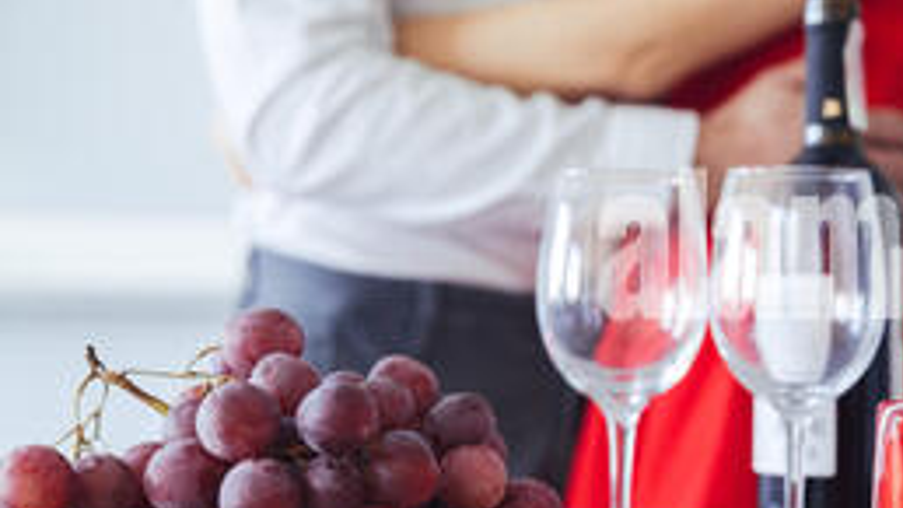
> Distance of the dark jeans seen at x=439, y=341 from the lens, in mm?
Roughly 2109 mm
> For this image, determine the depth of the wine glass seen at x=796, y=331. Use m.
Roughly 1.144 m
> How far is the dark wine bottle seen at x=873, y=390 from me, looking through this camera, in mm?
Roughly 1288 mm
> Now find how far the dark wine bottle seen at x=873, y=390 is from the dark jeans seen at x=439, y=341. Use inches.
Roughly 35.0 in
